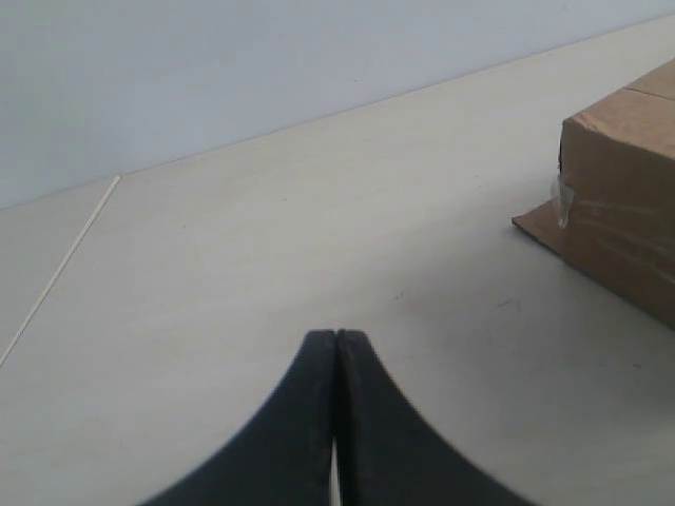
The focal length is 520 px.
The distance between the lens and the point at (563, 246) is 33.4 cm.
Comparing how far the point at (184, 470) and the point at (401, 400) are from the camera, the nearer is the point at (401, 400).
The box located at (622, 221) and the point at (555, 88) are 31.2 cm apart.
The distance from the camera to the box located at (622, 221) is 27.8 cm.
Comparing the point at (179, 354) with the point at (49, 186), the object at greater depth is the point at (49, 186).
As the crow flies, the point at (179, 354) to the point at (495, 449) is 23.3 cm.
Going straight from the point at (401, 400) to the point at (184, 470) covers 26.7 cm.
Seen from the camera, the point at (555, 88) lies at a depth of 54.4 cm.
